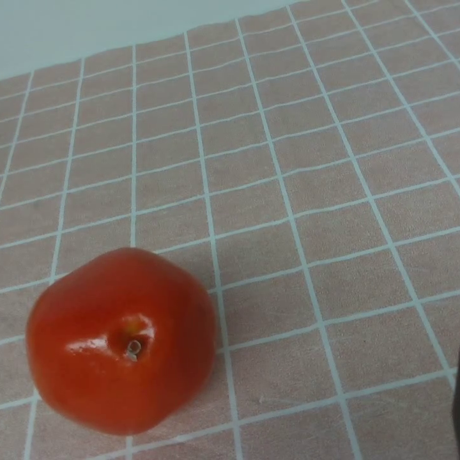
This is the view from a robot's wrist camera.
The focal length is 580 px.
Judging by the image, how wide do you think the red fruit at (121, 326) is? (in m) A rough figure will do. 0.08 m.
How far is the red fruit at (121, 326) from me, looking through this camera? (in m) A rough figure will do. 0.22 m.
